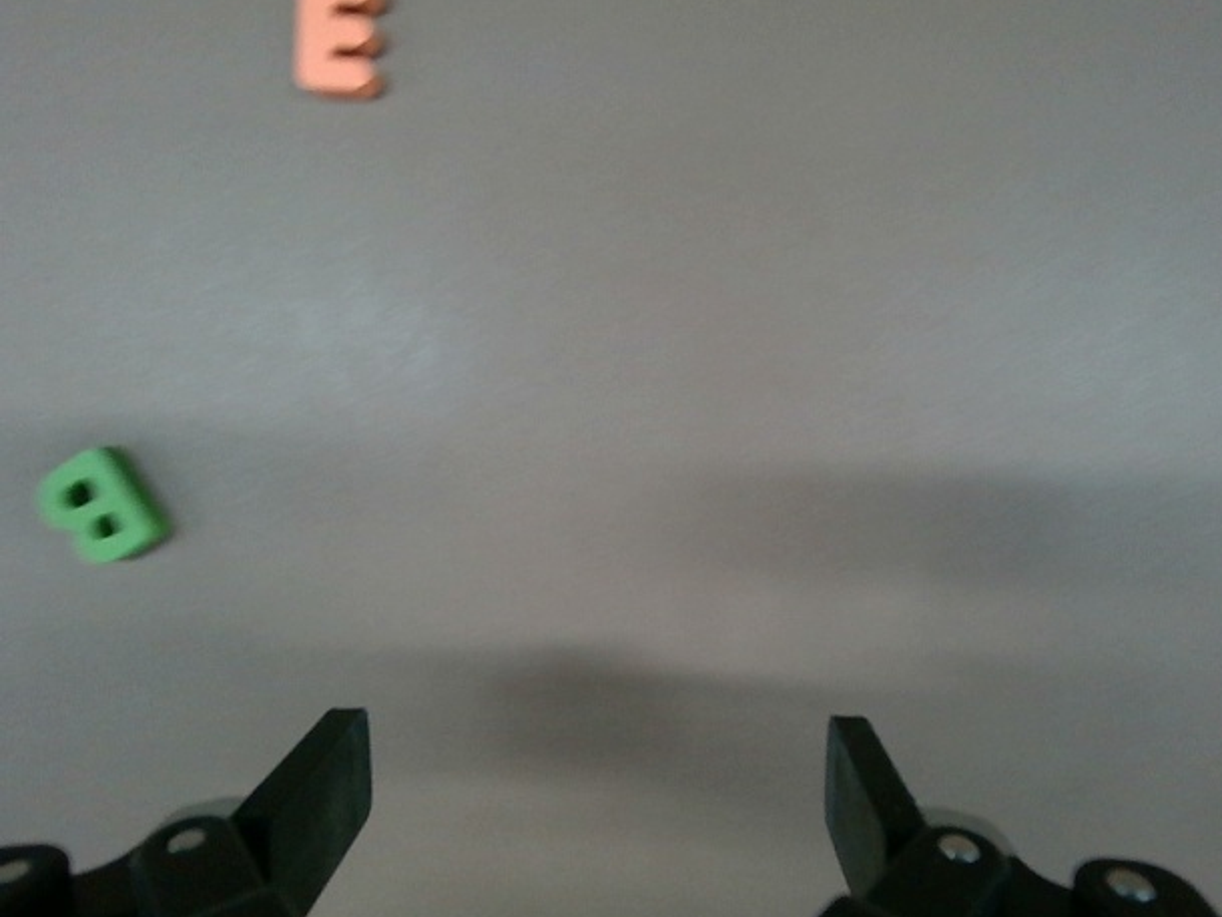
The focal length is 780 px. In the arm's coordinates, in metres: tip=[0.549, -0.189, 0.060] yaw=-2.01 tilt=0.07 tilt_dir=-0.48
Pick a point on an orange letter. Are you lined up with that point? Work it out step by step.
Orange letter: at (336, 37)
Where the gripper would land: (613, 664)
Offset right in the picture ≈ -0.076 m
Offset up in the picture ≈ 0.182 m
Picture right, in the arm's axes = (cos(yaw), sin(yaw)) = (cos(-2.01), sin(-2.01)) = (-0.425, -0.905)
Picture up, in the arm's axes = (-sin(yaw), cos(yaw)) = (0.905, -0.425)
Move = offset right * picture right + offset up * picture up = -0.076 * (-0.425, -0.905) + 0.182 * (0.905, -0.425) = (0.197, -0.009) m
Target = tip + move = (0.549, -0.189) + (0.197, -0.009) = (0.746, -0.198) m
Length of the move = sqrt(0.197^2 + (-0.009)^2) = 0.197 m
Lined up (within 0.02 m)? 0.197 >= 0.02, so no
